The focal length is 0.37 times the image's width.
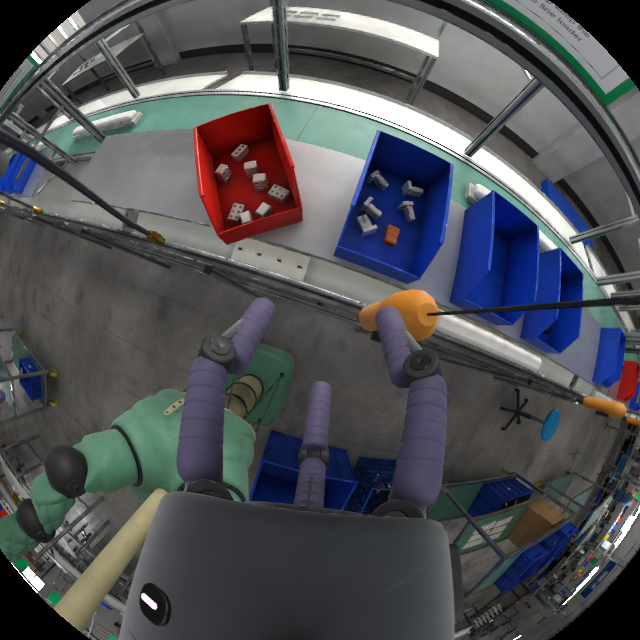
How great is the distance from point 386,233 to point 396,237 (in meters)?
0.02

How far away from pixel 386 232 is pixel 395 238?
2.0 centimetres

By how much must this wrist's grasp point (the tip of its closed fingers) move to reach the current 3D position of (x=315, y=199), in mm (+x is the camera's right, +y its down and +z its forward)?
(-10, -249, 288)

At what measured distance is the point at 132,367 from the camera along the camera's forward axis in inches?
59.82

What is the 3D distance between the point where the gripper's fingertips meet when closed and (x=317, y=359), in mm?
1501

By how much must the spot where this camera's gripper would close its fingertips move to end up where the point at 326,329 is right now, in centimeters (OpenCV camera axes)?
(4.3, 4.7, 148.5)

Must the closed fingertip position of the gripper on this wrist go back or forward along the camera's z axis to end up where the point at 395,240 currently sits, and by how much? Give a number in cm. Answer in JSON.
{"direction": "forward", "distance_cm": 27.3}

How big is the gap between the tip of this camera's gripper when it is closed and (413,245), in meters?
0.38

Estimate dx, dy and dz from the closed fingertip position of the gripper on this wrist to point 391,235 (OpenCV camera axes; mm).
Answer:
(130, -172, 274)

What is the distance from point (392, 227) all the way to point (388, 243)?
0.105 feet

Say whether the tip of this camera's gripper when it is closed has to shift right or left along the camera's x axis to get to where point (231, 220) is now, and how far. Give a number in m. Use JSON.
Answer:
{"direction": "left", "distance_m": 0.164}

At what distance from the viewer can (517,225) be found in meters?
0.38

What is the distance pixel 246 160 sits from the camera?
0.41m

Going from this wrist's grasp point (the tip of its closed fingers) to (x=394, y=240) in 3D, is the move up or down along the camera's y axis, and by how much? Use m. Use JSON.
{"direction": "up", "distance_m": 0.162}

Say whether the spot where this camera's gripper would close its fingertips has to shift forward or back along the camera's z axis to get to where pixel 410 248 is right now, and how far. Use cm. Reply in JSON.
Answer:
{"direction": "forward", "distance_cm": 29.4}

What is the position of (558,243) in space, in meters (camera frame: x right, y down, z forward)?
(1.048, -0.336, 0.623)

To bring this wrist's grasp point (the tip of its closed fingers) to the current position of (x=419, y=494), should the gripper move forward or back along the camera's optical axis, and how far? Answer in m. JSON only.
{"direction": "back", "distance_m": 0.085}

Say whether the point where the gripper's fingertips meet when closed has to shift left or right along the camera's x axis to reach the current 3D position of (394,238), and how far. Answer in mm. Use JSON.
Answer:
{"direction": "right", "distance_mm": 135}

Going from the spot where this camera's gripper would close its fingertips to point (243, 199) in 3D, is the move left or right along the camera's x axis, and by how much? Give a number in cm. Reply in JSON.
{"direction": "left", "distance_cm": 15.1}

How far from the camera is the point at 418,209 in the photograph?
1.397 ft
